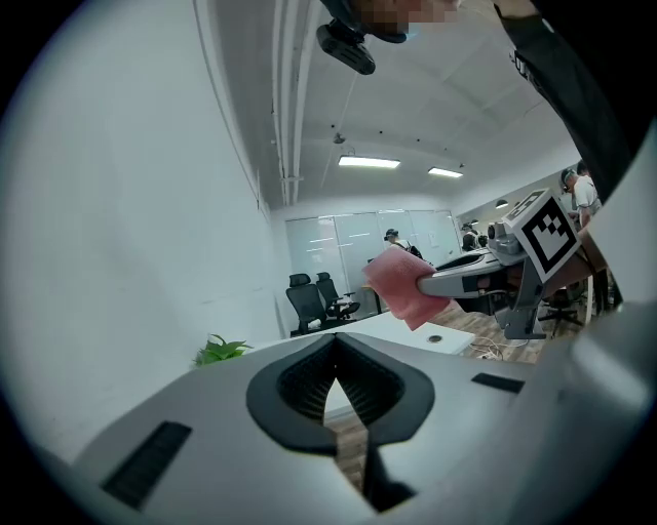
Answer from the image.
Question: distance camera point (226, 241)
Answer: 78.0 centimeters

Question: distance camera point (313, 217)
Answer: 329.2 centimeters

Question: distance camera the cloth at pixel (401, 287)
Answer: 20.4 centimeters

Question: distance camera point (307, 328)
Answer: 167.4 centimeters

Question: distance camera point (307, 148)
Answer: 255.9 centimeters

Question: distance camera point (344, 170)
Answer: 335.3 centimeters

